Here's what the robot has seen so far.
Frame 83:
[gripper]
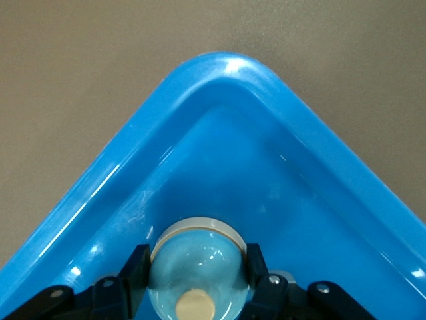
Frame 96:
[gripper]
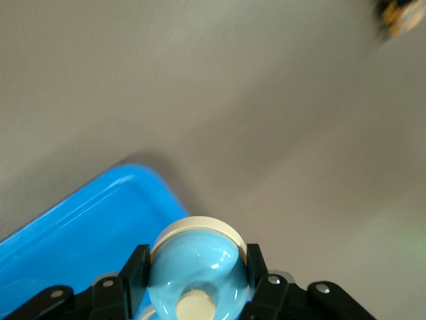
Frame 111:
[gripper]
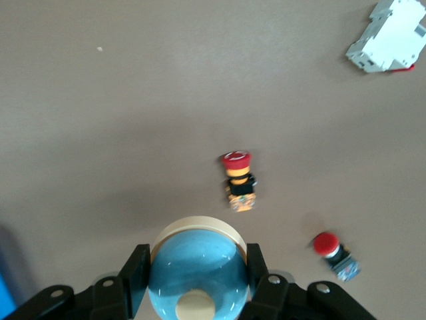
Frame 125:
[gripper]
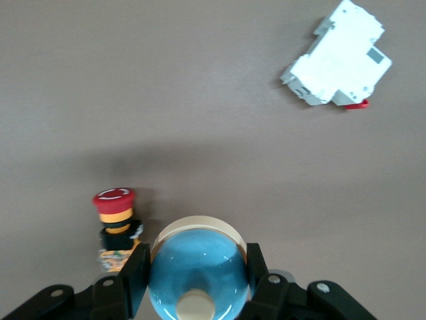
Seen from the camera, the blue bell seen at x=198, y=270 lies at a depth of 12.3 cm.
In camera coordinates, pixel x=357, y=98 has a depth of 22.0 cm.
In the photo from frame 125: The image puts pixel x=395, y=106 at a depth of 25.3 cm.
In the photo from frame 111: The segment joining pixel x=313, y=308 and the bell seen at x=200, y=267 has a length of 5.1 cm.
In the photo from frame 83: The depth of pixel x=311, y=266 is 16.1 cm.
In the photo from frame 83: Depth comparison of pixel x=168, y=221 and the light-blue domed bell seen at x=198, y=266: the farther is pixel x=168, y=221.
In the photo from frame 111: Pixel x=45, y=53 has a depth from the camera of 30.4 cm.
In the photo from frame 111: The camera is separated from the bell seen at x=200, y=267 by 12.2 cm.
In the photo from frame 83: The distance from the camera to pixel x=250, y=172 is 15.3 cm.
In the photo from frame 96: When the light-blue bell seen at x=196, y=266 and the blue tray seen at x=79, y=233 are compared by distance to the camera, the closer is the light-blue bell.
